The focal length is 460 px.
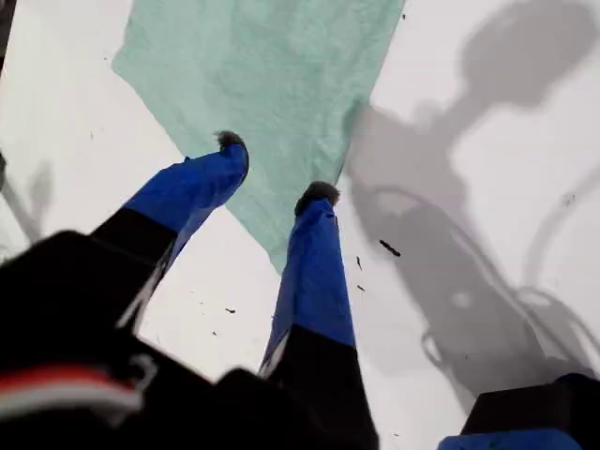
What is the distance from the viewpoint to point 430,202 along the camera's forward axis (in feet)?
0.884

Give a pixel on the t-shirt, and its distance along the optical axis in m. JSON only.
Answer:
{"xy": [263, 66], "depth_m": 0.320}

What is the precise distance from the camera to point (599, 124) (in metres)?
0.218

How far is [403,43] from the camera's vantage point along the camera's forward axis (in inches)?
10.34

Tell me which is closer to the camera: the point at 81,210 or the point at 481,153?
the point at 481,153

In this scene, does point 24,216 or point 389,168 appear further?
point 24,216

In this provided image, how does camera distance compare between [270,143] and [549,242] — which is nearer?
[549,242]

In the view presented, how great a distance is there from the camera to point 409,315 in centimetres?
28.6

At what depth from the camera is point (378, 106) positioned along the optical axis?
28.0 cm

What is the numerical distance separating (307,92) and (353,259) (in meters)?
0.115

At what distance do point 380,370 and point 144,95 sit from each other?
297 millimetres

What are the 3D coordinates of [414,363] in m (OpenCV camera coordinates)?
(0.073, 0.086, 0.288)

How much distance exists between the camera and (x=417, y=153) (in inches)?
10.62

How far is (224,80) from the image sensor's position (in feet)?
1.132

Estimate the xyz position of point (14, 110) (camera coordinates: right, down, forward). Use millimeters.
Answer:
(-326, -133, 535)

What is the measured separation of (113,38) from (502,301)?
0.382 meters

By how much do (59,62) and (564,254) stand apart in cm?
48.0

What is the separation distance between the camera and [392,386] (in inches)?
11.74
